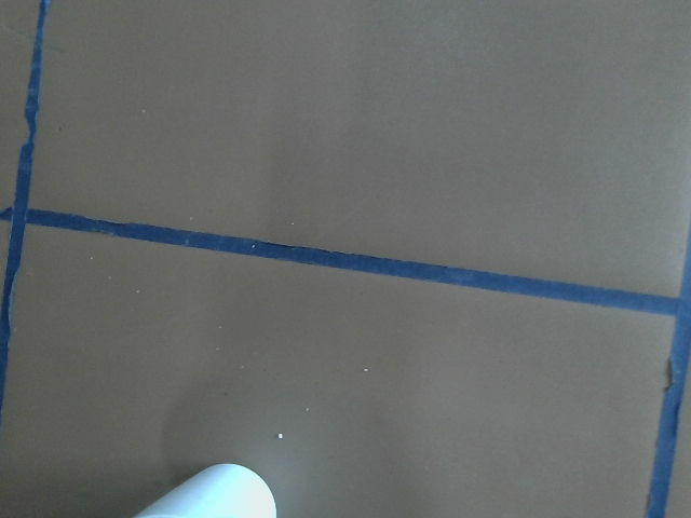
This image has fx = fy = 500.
Q: I'm wondering how far point (161, 62) is from point (438, 300). Give it in mm. Answer in a sentence.
A: distance from point (438, 300) to point (161, 62) is roughly 221 millimeters
Q: Point (649, 261) is how far from the camera? Give it in mm. Answer in a sentence.
A: In camera coordinates, point (649, 261) has a depth of 274 millimeters.
Q: Next, the distance between point (298, 379) and point (626, 175). Give it in mm. Answer in a sentence.
A: Point (298, 379) and point (626, 175) are 219 millimeters apart.
